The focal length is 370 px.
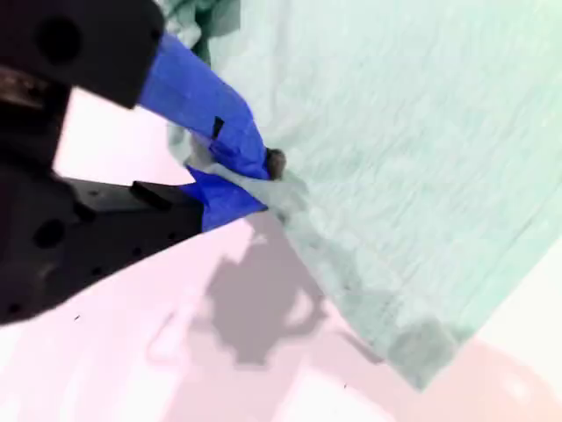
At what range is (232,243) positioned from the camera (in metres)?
0.152

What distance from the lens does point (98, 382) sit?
17.8 centimetres

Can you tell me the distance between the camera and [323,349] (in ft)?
0.421

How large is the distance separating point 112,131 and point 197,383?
14.3 centimetres

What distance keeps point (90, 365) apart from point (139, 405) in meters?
0.037

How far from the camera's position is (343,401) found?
12.2cm

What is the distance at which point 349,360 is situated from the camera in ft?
0.406

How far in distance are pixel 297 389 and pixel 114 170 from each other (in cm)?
14.5

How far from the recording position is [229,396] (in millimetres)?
143

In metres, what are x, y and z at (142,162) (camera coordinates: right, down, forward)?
(-0.077, -0.022, 0.187)

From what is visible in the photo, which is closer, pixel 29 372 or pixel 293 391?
pixel 293 391

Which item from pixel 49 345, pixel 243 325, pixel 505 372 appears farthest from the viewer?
pixel 49 345

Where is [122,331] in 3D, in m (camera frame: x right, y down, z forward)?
(-0.081, 0.064, 0.175)

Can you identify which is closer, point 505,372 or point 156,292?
point 505,372

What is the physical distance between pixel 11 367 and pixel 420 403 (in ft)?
0.713

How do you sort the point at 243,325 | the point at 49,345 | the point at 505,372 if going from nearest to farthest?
1. the point at 505,372
2. the point at 243,325
3. the point at 49,345

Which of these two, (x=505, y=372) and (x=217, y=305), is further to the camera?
(x=217, y=305)

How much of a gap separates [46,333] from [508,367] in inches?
8.41

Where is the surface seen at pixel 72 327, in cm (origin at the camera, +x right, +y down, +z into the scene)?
(-11.3, 6.8, 19.3)

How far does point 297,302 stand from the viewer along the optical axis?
0.135 metres

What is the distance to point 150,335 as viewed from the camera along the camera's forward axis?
16.7 cm

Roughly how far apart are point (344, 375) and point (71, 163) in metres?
0.191

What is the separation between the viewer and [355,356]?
12.3cm
